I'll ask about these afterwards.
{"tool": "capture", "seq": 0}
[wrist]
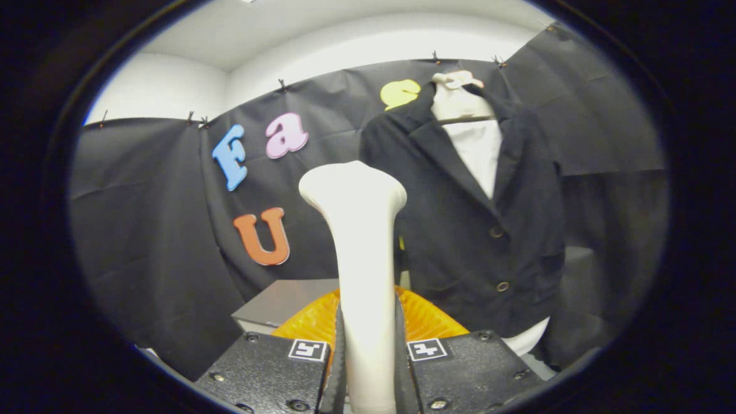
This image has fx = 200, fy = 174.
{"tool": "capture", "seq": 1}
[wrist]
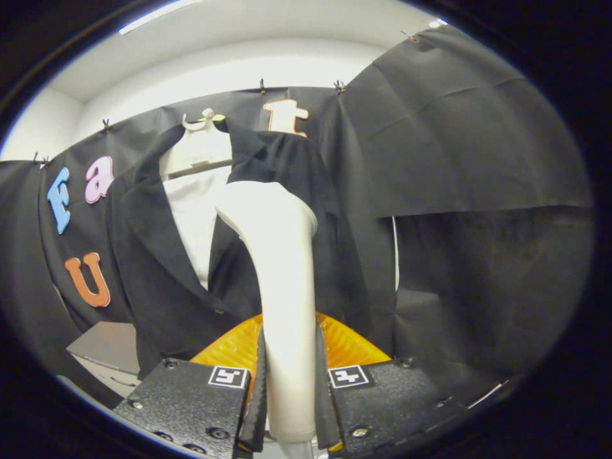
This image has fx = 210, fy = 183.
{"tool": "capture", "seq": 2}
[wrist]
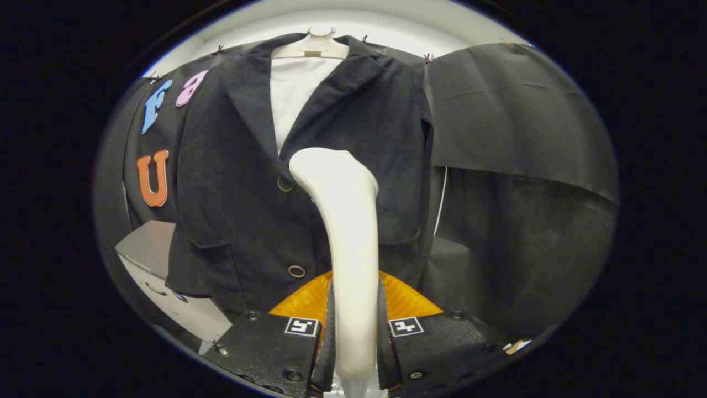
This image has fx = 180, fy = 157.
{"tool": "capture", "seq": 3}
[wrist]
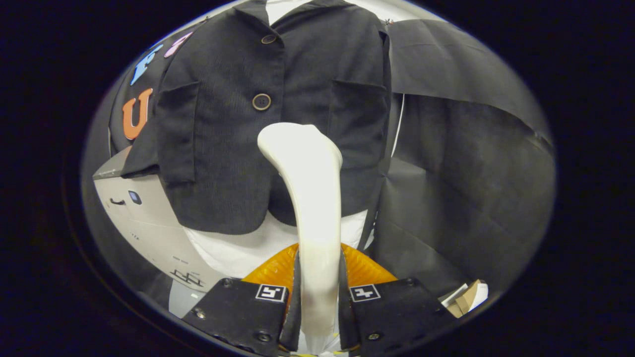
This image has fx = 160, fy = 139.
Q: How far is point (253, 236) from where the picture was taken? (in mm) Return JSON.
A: {"answer_mm": 227}
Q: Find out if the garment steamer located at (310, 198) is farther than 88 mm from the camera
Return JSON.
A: {"answer": true}
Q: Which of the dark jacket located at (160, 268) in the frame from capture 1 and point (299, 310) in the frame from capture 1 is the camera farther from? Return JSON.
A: {"answer": "dark jacket located at (160, 268) in the frame from capture 1"}
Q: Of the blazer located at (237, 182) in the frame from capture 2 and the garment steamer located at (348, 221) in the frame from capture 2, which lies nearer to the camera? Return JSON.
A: {"answer": "garment steamer"}
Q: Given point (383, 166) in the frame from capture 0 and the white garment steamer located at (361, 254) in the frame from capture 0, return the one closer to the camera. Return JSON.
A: {"answer": "white garment steamer located at (361, 254) in the frame from capture 0"}
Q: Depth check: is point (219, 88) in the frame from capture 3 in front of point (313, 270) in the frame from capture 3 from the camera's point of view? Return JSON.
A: {"answer": false}
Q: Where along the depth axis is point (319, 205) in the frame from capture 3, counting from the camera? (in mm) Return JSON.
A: {"answer_mm": 121}
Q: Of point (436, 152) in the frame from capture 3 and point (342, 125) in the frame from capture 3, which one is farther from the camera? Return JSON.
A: {"answer": "point (436, 152) in the frame from capture 3"}
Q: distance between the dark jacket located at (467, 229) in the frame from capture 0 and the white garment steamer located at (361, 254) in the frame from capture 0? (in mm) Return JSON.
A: {"answer_mm": 254}
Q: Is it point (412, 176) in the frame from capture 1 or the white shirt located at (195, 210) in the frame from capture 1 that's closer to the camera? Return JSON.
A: {"answer": "white shirt located at (195, 210) in the frame from capture 1"}
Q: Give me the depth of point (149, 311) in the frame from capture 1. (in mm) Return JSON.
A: {"answer_mm": 223}
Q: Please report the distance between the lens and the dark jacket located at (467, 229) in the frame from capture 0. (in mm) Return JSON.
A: {"answer_mm": 306}
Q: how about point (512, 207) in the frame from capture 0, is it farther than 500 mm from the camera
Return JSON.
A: {"answer": false}
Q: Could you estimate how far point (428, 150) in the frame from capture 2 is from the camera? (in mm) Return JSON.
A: {"answer_mm": 247}
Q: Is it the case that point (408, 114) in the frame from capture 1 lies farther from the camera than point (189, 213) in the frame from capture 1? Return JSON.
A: {"answer": true}
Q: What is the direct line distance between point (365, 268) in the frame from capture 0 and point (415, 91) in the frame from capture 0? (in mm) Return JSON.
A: {"answer_mm": 889}
